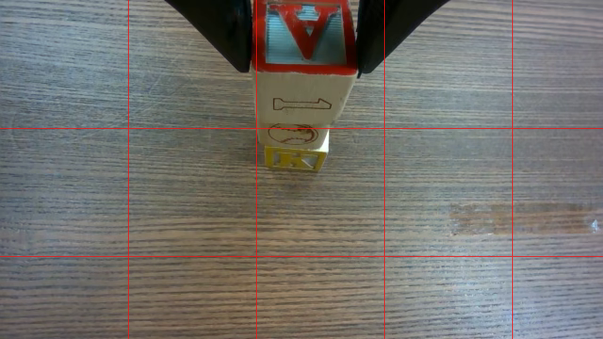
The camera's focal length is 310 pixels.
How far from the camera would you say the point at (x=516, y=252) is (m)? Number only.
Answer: 0.167
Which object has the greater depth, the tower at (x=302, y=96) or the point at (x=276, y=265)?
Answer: point at (x=276, y=265)
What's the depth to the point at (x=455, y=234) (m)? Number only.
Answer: 0.167
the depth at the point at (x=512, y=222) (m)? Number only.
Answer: 0.172
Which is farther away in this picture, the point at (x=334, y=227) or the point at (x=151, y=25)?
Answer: point at (x=151, y=25)
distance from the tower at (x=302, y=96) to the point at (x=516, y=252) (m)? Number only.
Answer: 0.154
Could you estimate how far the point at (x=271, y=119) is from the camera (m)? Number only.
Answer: 0.107
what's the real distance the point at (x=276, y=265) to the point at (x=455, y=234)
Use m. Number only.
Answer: 0.099
